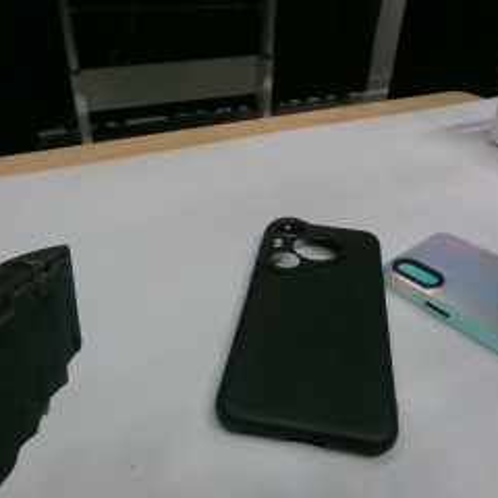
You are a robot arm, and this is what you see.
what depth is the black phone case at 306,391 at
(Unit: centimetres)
The depth is 19.7 centimetres.
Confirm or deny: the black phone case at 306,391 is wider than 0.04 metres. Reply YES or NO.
YES
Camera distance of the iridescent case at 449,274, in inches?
About 10.8 inches.
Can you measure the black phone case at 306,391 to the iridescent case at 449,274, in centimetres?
Best guess: 13.3 centimetres.
